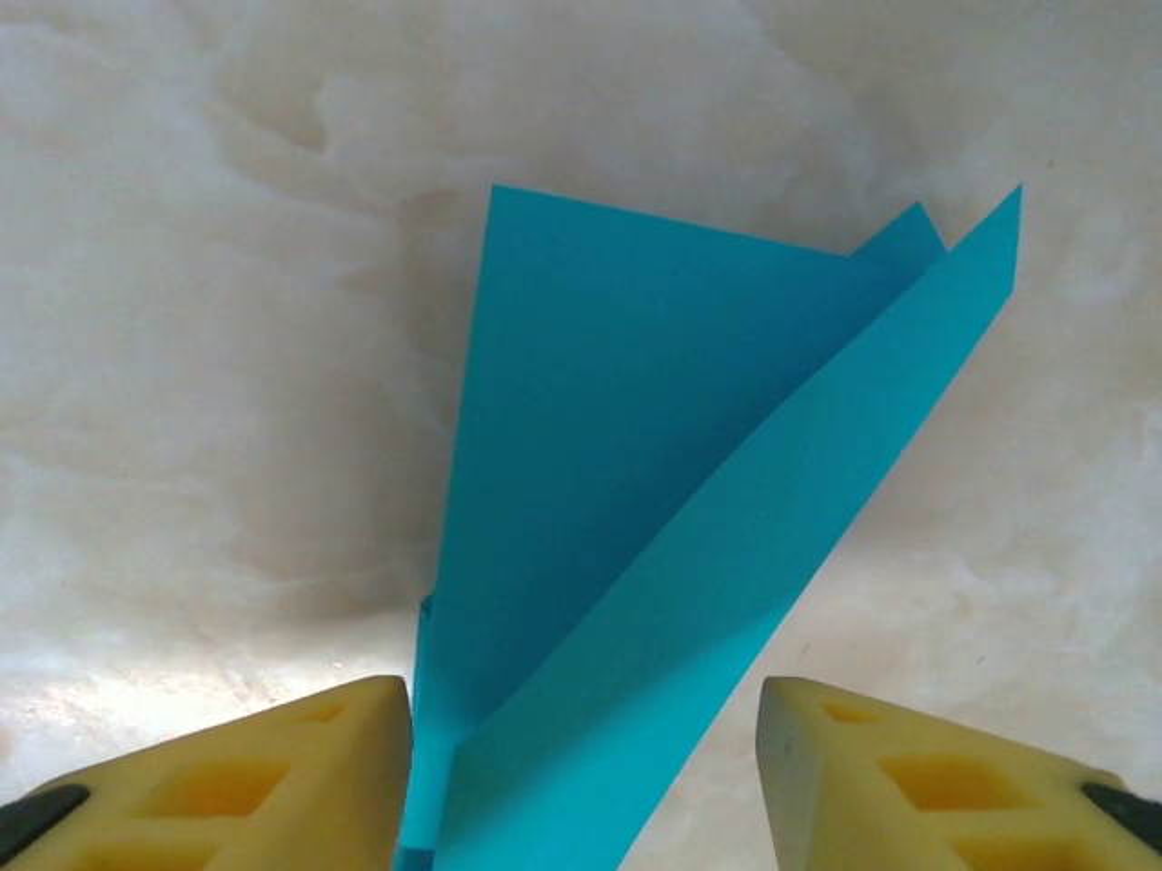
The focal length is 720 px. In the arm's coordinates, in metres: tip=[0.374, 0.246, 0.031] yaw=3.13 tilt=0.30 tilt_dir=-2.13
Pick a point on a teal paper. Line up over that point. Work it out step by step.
Teal paper: pixel (640, 340)
Where the gripper would land: (586, 713)
Gap right in the picture ≈ 0.009 m
Gap up in the picture ≈ 0.048 m
Picture right, in the arm's axes = (cos(yaw), sin(yaw)) = (cos(3.13), sin(3.13)) = (-1.000, 0.012)
Picture up, in the arm's axes = (-sin(yaw), cos(yaw)) = (-0.012, -1.000)
Move = gap right × picture right + gap up × picture up = 0.009 × (-1.000, 0.012) + 0.048 × (-0.012, -1.000) = (-0.010, -0.048) m
Target = tip + move = (0.374, 0.246) + (-0.010, -0.048) = (0.364, 0.198) m
Length of the move = √((-0.010)² + (-0.048)²) = 0.049 m
Lined up to begin with (within 0.02 m)? 0.049 ≥ 0.02, so no
